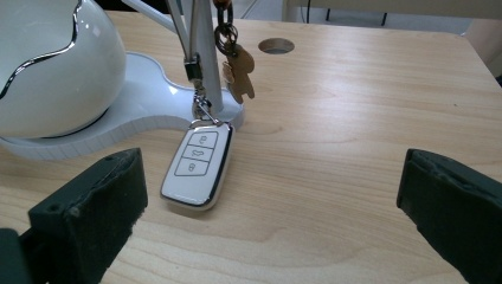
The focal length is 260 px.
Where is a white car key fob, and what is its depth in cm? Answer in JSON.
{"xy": [198, 168], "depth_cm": 17.8}
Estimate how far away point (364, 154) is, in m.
0.213
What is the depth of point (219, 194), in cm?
19.1
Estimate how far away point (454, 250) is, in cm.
6.8
